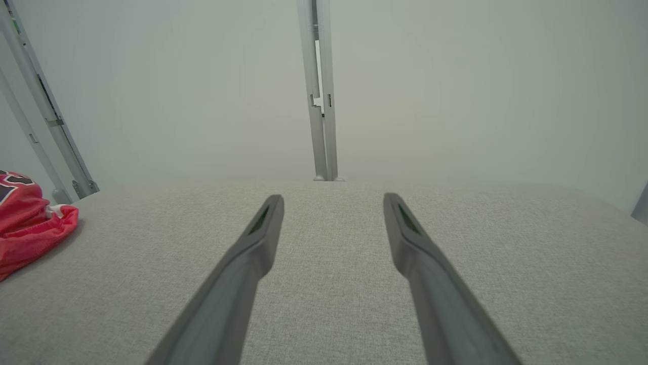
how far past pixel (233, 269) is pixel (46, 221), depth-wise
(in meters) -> about 0.300 m
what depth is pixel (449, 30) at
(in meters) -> about 0.613 m
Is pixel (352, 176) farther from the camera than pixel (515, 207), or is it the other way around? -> pixel (352, 176)
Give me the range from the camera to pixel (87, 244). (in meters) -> about 0.366 m
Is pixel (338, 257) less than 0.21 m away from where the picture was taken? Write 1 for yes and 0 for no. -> 0
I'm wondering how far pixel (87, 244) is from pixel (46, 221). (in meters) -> about 0.083 m
